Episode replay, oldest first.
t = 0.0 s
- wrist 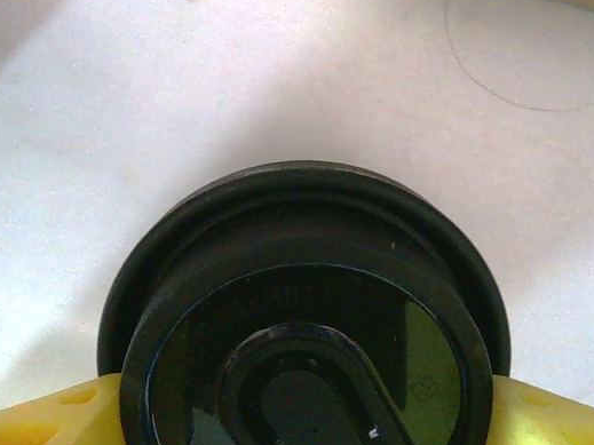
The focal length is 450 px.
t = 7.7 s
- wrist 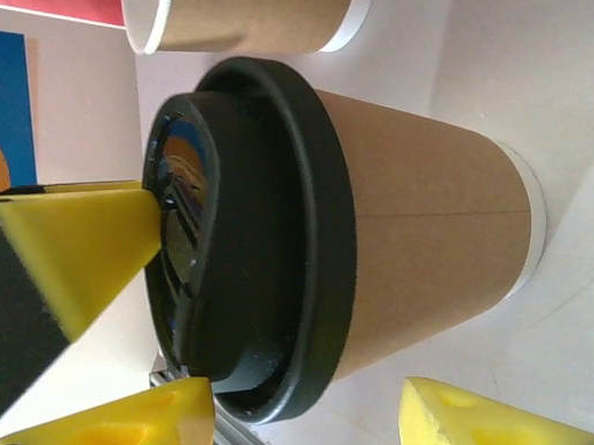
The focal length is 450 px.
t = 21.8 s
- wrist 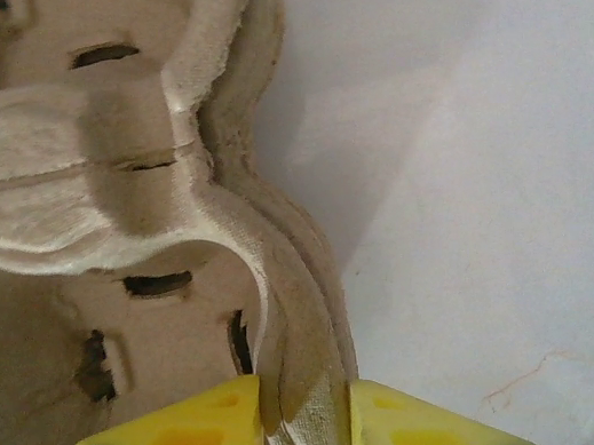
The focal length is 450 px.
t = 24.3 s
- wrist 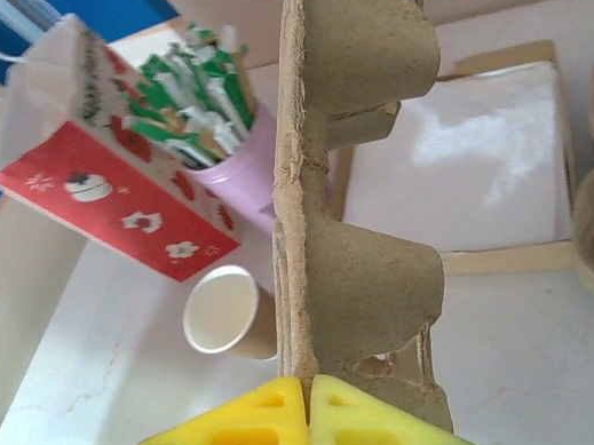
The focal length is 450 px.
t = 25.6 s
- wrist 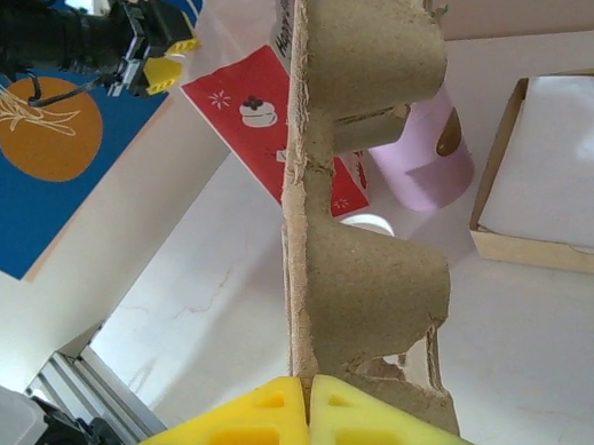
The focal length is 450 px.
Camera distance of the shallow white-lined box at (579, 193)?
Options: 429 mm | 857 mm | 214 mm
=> 429 mm
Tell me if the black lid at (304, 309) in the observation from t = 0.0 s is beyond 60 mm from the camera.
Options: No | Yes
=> Yes
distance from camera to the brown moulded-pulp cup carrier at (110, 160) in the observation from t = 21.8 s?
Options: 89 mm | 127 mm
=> 89 mm
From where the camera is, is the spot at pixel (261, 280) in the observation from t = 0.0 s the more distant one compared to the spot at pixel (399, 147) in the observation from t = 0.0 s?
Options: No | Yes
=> No
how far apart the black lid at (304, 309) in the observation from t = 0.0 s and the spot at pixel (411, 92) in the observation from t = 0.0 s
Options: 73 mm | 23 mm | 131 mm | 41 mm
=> 73 mm
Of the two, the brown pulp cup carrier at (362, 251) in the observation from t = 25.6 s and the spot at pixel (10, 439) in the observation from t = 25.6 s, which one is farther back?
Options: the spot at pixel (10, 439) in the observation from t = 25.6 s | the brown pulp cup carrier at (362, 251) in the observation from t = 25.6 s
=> the spot at pixel (10, 439) in the observation from t = 25.6 s
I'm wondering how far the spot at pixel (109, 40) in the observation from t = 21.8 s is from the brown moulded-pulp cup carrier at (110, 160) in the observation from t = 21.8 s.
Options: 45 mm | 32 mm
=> 45 mm
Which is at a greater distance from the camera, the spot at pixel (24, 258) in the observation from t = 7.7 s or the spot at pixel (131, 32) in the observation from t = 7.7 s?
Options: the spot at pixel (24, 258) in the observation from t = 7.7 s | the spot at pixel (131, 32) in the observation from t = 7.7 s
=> the spot at pixel (131, 32) in the observation from t = 7.7 s
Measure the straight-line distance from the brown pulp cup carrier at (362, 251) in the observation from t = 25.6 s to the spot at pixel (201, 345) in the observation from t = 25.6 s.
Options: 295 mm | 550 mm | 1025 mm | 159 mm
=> 550 mm
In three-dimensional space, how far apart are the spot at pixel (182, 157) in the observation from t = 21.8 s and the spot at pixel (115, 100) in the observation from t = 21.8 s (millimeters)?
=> 17 mm
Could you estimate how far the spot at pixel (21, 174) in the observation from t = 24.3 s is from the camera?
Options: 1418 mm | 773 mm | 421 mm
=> 421 mm
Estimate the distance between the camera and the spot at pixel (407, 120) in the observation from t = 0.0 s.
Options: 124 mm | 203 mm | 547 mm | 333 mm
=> 124 mm
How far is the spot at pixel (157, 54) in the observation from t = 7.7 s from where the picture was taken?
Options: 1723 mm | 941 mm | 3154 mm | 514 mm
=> 514 mm
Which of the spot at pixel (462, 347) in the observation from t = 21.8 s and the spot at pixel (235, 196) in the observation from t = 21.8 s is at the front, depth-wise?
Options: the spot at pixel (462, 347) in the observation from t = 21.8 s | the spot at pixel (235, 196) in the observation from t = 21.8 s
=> the spot at pixel (235, 196) in the observation from t = 21.8 s
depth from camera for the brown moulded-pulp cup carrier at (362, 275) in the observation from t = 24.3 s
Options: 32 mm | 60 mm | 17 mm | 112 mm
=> 112 mm
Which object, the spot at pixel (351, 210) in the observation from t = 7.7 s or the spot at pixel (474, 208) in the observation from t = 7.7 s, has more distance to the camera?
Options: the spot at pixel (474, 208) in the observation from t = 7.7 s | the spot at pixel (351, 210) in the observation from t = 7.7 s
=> the spot at pixel (474, 208) in the observation from t = 7.7 s
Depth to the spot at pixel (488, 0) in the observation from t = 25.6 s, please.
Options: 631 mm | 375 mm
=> 631 mm
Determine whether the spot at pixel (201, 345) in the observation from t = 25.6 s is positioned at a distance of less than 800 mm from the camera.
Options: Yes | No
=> Yes
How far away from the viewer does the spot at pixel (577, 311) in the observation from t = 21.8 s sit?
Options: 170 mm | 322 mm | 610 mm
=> 170 mm
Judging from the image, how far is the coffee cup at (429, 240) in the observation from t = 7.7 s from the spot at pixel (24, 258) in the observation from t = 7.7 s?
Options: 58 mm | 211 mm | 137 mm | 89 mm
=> 89 mm
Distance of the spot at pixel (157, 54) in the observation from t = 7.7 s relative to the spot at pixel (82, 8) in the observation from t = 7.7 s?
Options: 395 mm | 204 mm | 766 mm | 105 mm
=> 204 mm
